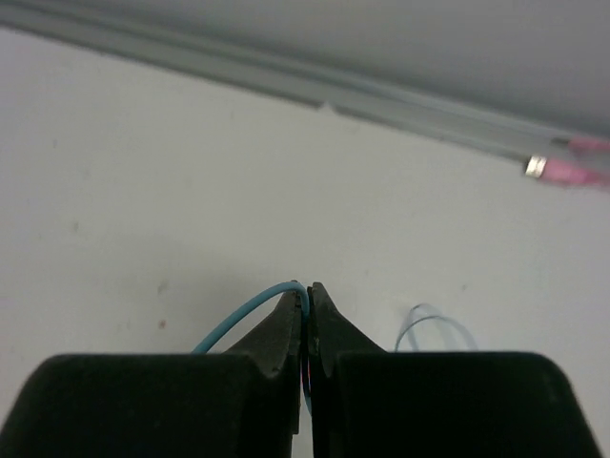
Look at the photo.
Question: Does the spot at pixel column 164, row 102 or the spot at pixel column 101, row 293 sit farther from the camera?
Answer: spot at pixel column 164, row 102

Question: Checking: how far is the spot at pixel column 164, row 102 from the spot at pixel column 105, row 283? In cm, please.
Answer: 16.8

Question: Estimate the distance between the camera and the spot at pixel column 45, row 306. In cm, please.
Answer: 27.8

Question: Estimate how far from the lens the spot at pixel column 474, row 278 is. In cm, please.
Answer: 28.3

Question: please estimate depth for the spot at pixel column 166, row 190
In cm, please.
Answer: 30.8

